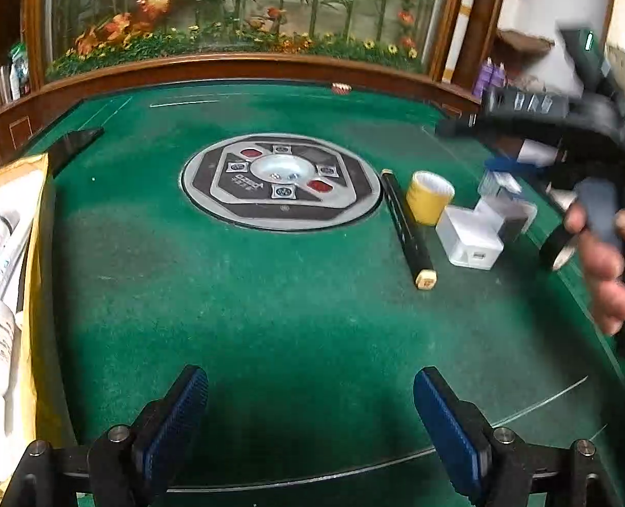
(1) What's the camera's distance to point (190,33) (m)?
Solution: 0.992
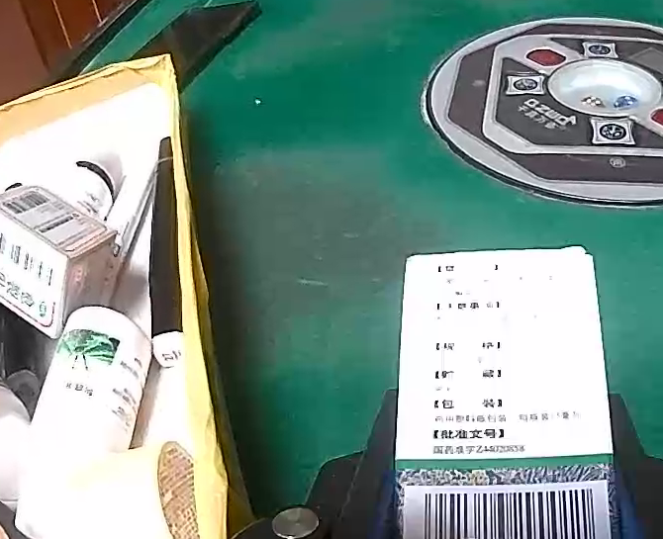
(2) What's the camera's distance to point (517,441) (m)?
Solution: 0.090
